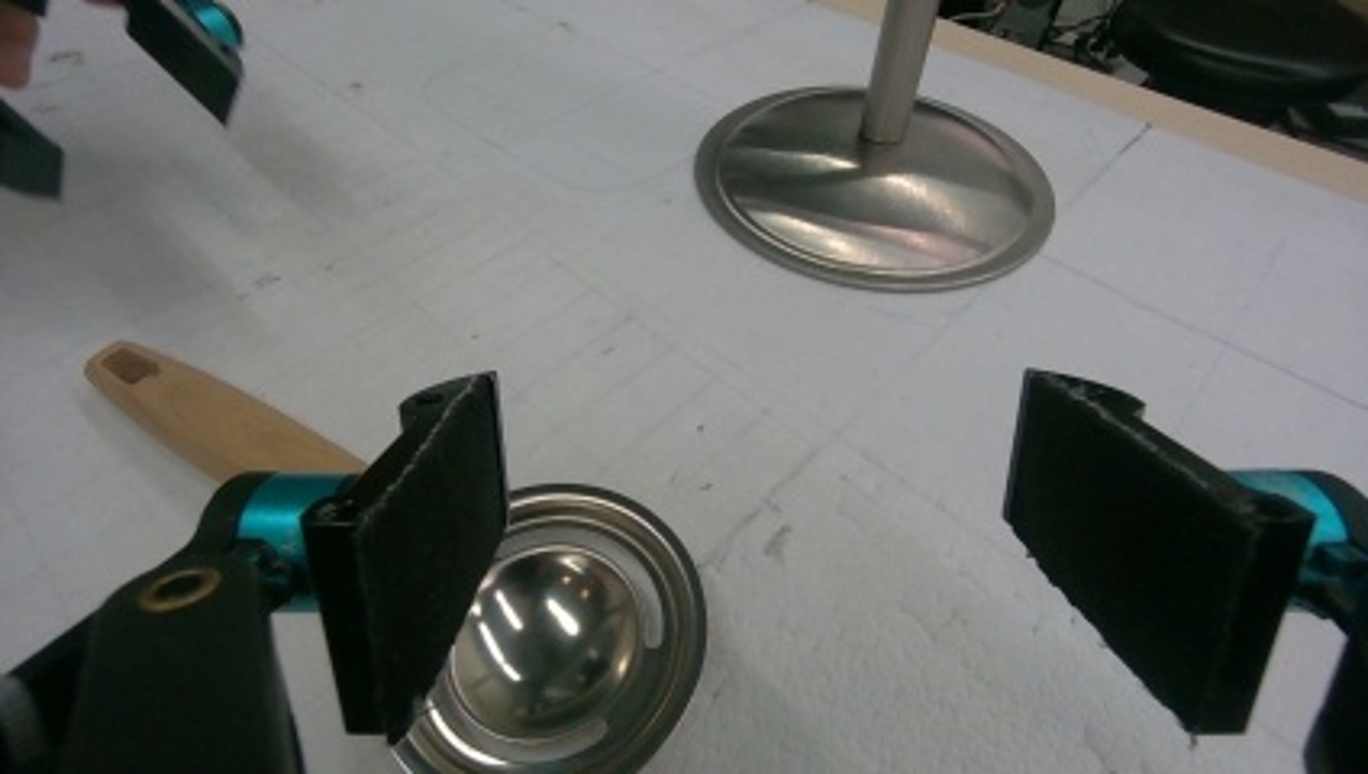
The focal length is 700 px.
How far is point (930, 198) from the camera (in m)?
0.27
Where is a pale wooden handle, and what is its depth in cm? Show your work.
Location: (221, 427)
Edge pixels: (197, 464), (239, 391)
Span in pixels = sqrt((239 - 197)^2 + (464 - 391)^2) = 84 px
True span ≈ 2.2 cm
Depth = focal length * true span / span in pixels = 700 * 2.2 / 84 = 18.3 cm
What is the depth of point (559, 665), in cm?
14.8
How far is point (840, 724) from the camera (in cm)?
15.3
